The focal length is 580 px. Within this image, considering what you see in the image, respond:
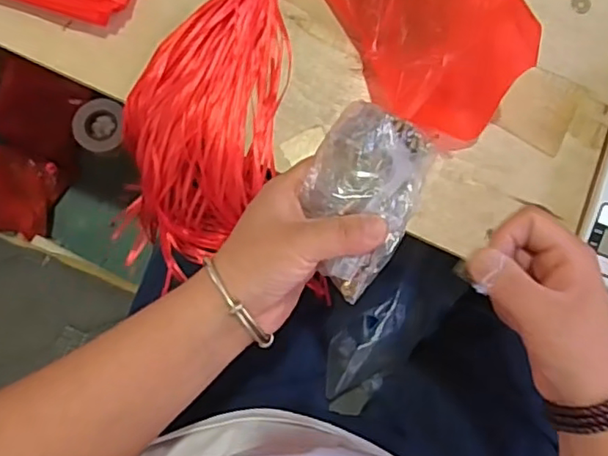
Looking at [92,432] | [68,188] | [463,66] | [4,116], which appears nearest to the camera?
[92,432]

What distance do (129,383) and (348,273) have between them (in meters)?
0.135

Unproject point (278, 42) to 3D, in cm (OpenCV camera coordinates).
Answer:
(-1.9, -15.3, 47.7)

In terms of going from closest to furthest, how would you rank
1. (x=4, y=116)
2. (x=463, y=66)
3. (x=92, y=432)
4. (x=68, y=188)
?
(x=92, y=432) < (x=463, y=66) < (x=4, y=116) < (x=68, y=188)

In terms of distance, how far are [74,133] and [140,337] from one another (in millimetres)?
606

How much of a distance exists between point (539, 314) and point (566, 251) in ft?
0.131

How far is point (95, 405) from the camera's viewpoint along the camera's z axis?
33.5 cm

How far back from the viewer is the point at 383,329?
57.7cm

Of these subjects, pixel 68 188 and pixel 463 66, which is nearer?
pixel 463 66

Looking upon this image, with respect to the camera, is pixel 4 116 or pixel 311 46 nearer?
pixel 311 46

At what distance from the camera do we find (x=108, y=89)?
1.582ft

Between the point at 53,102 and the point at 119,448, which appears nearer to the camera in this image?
the point at 119,448

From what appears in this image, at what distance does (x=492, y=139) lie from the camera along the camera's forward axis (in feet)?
1.529

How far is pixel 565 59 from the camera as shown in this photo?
18.46 inches

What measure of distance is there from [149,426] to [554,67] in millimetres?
405

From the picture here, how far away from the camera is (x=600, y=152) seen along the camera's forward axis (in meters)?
0.457

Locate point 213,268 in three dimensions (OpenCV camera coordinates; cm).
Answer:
(-5.0, 2.3, 34.5)

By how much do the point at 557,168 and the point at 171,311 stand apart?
323 millimetres

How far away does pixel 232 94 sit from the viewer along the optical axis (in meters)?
0.470

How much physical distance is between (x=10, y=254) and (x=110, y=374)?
40.7 cm

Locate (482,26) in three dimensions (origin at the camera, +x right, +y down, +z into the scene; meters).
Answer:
(0.140, -0.157, 0.436)

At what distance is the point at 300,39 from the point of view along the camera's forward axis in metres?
0.480

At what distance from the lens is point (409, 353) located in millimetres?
643
